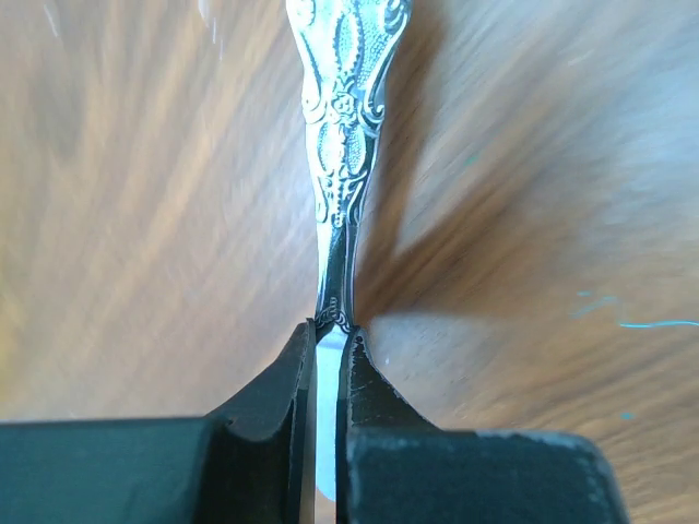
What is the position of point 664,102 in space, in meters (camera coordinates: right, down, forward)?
(0.075, -0.040, 0.103)

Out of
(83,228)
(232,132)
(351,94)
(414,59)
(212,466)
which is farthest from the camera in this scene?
(83,228)

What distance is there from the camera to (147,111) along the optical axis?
0.520ft

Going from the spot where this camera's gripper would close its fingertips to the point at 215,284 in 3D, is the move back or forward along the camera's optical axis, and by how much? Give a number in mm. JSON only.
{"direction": "forward", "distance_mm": 35}

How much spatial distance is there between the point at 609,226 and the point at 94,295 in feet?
0.759

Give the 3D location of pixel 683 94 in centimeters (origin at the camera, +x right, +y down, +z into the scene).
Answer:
(7.9, -4.1, 10.1)

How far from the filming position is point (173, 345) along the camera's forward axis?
8.36 inches

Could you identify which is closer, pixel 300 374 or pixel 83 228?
pixel 300 374

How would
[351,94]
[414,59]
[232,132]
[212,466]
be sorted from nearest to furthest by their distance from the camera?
[212,466] → [351,94] → [414,59] → [232,132]

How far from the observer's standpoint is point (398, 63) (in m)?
0.121

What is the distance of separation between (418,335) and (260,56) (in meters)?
0.109

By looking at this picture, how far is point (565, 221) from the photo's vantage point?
12.3 centimetres

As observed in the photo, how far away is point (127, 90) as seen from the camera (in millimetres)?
158

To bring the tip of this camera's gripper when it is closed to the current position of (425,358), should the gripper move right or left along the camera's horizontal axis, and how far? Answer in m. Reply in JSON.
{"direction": "right", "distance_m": 0.034}

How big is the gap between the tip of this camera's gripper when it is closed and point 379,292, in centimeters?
2.3

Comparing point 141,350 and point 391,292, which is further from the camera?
point 141,350

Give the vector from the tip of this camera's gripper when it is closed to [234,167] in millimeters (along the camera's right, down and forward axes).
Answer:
(-37, -60, 7)

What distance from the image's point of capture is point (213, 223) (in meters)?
0.170

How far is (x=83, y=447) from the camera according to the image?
0.032 meters

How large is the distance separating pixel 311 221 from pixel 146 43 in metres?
0.084

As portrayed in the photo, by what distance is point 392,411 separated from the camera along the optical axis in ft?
0.261

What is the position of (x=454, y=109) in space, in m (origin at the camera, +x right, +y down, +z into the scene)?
(0.028, -0.044, 0.121)

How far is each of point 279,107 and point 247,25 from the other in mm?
26

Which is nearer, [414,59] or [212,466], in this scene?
[212,466]

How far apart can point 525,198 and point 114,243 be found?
7.00 inches

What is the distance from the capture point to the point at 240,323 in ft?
0.618

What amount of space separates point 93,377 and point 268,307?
5.94 inches
